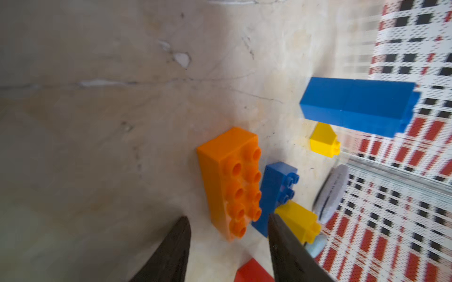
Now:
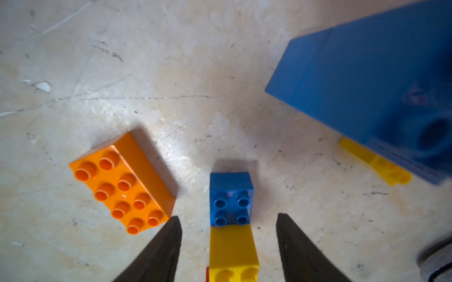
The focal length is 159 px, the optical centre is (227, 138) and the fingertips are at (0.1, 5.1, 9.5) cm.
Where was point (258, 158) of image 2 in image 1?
[286, 149]
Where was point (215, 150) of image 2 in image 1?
[273, 144]
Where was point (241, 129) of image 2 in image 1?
[286, 128]
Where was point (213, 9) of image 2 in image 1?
[298, 47]
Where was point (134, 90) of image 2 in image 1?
[251, 87]
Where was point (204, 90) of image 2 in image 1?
[281, 97]
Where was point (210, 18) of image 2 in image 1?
[295, 51]
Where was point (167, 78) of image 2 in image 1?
[269, 83]
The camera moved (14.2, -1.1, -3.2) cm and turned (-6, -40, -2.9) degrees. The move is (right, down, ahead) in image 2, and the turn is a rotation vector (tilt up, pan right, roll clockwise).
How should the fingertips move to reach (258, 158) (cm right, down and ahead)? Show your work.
Same point in image 1: (286, 149)
Lens distortion: small
With the camera's turn undone = (286, 149) rotated by (6, 40, 2.9) degrees = (504, 144)
Parallax in x = 504 − 258 = 246 px
Pixels from centre = 504 − 227 = 277 px
Depth = (focal length × move right − pixels from centre × move ahead) / parallax = (159 × 14.2 − 277 × (-3.2)) / 246 = (2257.8 − (-886.4)) / 246 = 3144.2 / 246 = 12.8 cm
Right of the camera = (x − centre x) × depth / focal length = (258 − 227) × 12.8 / 159 = 2.5 cm
Down from the camera = (y − centre y) × depth / focal length = (158 − 138) × 12.8 / 159 = 1.6 cm
From the fingertips = (right, down, depth) − fingertips = (2.5, 1.6, 12.8) − (0.1, 5.1, 9.5) = (2.4, -3.5, 3.3) cm
If I closed now, would that point be between the fingertips? no
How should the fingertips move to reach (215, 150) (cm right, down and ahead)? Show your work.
Same point in image 1: (273, 144)
Lens distortion: small
With the camera's turn undone = (273, 144) rotated by (6, 40, 2.9) degrees = (464, 133)
Parallax in x = 464 − 215 = 249 px
Pixels from centre = 464 − 227 = 237 px
Depth = (focal length × move right − pixels from centre × move ahead) / parallax = (159 × 14.2 − 237 × (-3.2)) / 249 = (2257.8 − (-758.4)) / 249 = 3016.2 / 249 = 12.1 cm
Right of the camera = (x − centre x) × depth / focal length = (215 − 227) × 12.1 / 159 = -0.9 cm
Down from the camera = (y − centre y) × depth / focal length = (150 − 138) × 12.1 / 159 = 0.9 cm
From the fingertips = (right, down, depth) − fingertips = (-0.9, 0.9, 12.1) − (0.1, 5.1, 9.5) = (-1.0, -4.2, 2.6) cm
If I closed now, would that point be between the fingertips? no
